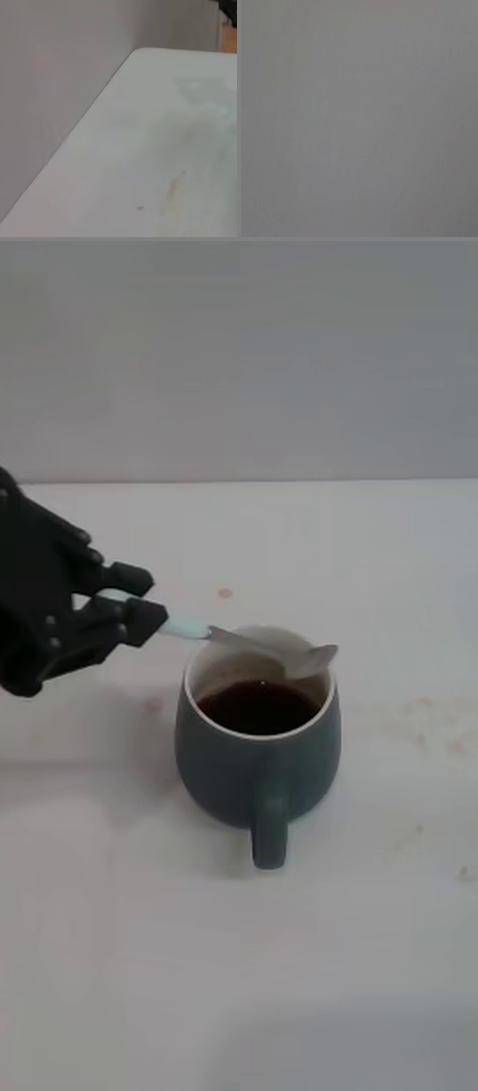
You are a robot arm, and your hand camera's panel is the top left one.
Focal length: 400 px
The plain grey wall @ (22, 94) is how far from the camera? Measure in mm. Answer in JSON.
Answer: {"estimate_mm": 519}
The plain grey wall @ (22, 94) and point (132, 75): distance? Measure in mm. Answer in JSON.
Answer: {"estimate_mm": 293}
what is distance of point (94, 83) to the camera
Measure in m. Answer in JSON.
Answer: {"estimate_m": 0.699}
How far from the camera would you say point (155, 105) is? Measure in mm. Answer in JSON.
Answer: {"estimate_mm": 678}
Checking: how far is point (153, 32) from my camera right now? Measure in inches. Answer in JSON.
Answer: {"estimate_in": 35.5}
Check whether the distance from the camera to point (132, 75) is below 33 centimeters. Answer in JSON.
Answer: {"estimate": false}
